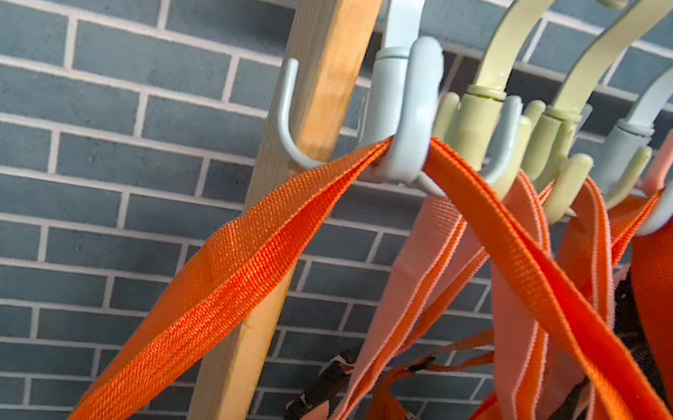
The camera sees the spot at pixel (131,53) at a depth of 32.5 centimetres.
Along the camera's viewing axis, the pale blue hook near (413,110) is 15.9 centimetres out.
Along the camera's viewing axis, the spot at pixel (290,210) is 14.0 centimetres out.
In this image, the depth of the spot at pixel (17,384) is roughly 41.1 centimetres.
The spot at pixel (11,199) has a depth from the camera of 33.5 centimetres.
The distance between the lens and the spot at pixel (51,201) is 35.0 centimetres.
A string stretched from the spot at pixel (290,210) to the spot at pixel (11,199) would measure 31.5 centimetres.
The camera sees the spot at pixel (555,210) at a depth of 26.8 centimetres.
